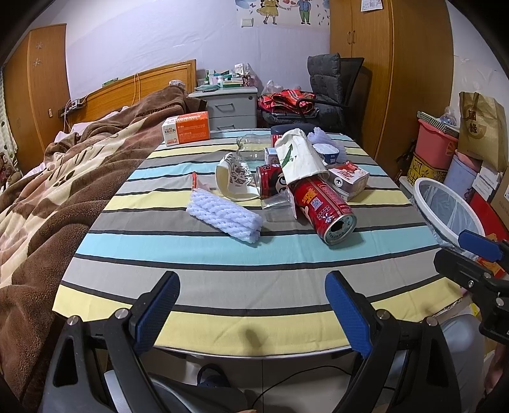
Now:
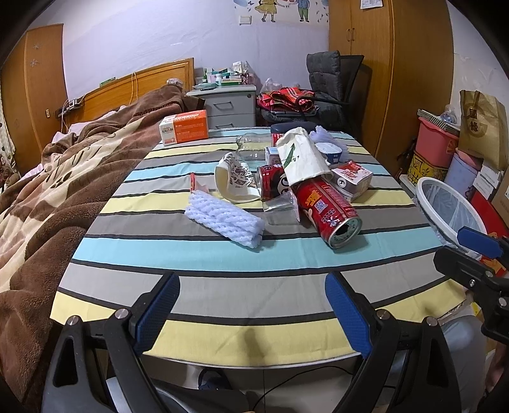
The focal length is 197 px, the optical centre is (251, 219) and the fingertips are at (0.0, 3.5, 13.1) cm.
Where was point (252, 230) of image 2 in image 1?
[251, 226]
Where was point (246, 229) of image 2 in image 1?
[245, 225]
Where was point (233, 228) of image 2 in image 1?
[232, 223]
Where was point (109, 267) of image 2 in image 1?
[113, 261]
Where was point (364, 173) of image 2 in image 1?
[361, 173]
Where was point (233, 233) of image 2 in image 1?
[232, 229]
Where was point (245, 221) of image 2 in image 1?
[244, 217]
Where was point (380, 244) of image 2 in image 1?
[376, 241]
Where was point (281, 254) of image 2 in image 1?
[279, 249]
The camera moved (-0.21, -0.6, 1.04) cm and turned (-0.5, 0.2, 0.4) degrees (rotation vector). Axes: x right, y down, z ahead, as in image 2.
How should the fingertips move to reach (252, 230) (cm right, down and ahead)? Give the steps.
Match in image 1: (251, 226)
Lens distortion: small
Without the rotation = (251, 226) rotated by (0.5, -0.2, -0.4) degrees = (250, 224)
Shift in y = 224 − 230 = -6 px, too small to triangulate
Estimated depth ≈ 21.0 cm
Right of the camera = (x − centre x) × depth / focal length = (252 − 251) × 21.0 / 197 = 0.1 cm
Down from the camera = (y − centre y) × depth / focal length = (230 − 219) × 21.0 / 197 = 1.2 cm
Offset = (right, down, depth) − fingertips = (0.1, 1.2, 21.0) − (0.0, 3.5, 13.1) = (0.1, -2.3, 7.9) cm
Between the fingers? no
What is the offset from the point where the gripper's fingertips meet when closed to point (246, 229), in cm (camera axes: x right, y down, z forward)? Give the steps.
Match in image 1: (245, 225)
Lens distortion: small
Without the rotation = (245, 225) rotated by (0.5, -0.2, -0.4) degrees = (244, 223)
Shift in y = 223 − 229 = -6 px, too small to triangulate
Estimated depth ≈ 21.3 cm
Right of the camera = (x − centre x) × depth / focal length = (246 − 251) × 21.3 / 197 = -0.5 cm
Down from the camera = (y − centre y) × depth / focal length = (229 − 219) × 21.3 / 197 = 1.1 cm
Offset = (right, down, depth) − fingertips = (-0.5, 1.1, 21.3) − (0.0, 3.5, 13.1) = (-0.5, -2.4, 8.2) cm
Between the fingers? no
